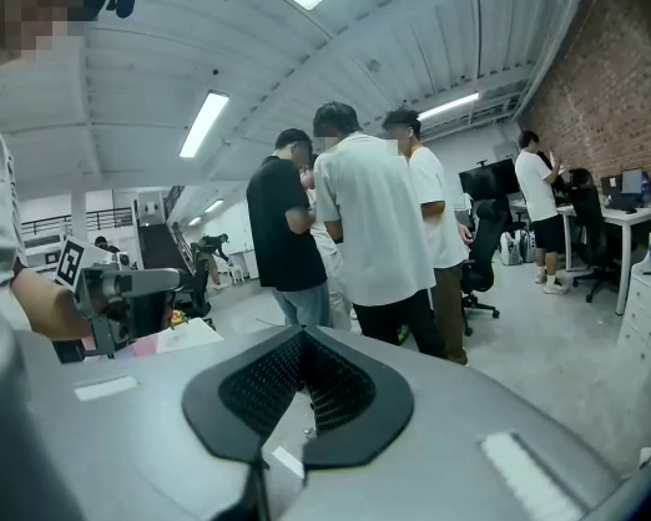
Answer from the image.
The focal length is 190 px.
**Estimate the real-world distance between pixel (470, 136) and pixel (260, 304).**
5651 millimetres

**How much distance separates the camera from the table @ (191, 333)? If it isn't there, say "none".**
787 millimetres

